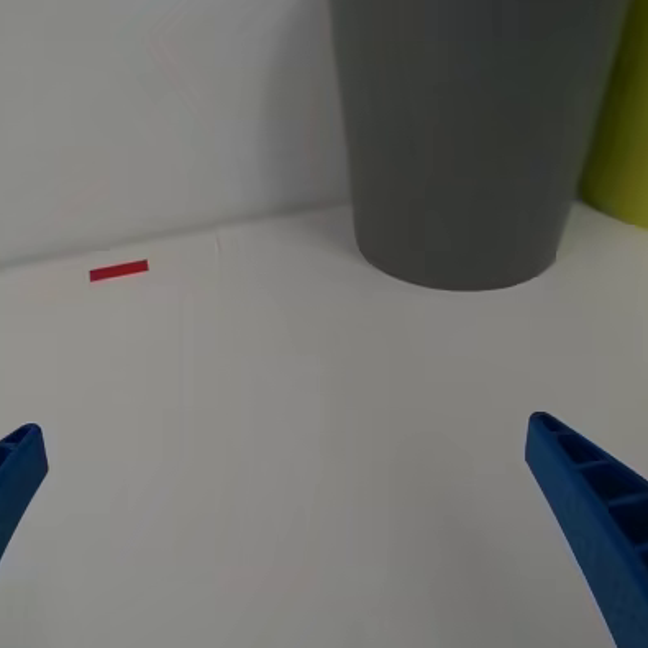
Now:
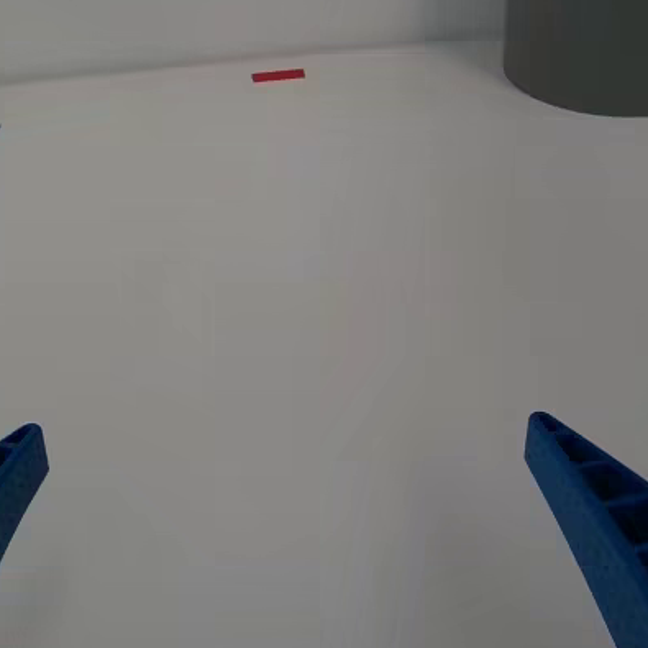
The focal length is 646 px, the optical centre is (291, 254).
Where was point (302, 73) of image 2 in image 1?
[146, 262]
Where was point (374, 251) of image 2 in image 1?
[225, 507]
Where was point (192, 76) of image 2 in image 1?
[20, 275]
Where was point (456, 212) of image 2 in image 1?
[316, 436]
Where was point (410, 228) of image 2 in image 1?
[266, 467]
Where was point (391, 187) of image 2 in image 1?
[242, 409]
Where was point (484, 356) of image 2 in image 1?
out of view
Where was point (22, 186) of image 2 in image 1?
out of view
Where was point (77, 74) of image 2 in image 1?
out of view
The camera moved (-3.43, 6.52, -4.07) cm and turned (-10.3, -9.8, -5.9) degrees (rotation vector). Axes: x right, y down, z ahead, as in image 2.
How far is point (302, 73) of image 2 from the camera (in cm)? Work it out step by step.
Match in image 1: (146, 262)
Lens distortion: small
Without the rotation = (146, 262) rotated by (10.3, 9.8, 5.9) degrees = (264, 137)
Disparity in y = 137 − 73 = 64 px
Pixels from centre = 137 − 254 = -117 px
Depth = (focal length × move down − pixels from centre × move ahead) ÷ disparity = (646 × 6.52 − (-117) × (-4.07)) ÷ 64 = (4211.92 − 476.19) ÷ 64 = 3735.73 ÷ 64 = 58.4 cm
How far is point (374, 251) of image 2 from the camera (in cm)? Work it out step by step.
Match in image 1: (225, 507)
Lens distortion: small
Without the rotation = (225, 507) rotated by (10.3, 9.8, 5.9) degrees = (318, 378)
Disparity in y = 378 − 251 = 127 px
Pixels from centre = 378 − 254 = 124 px
Depth = (focal length × move down − pixels from centre × move ahead) ÷ disparity = (646 × 6.52 − 124 × (-4.07)) ÷ 127 = (4211.92 − (-504.68)) ÷ 127 = 4716.6 ÷ 127 = 37.1 cm
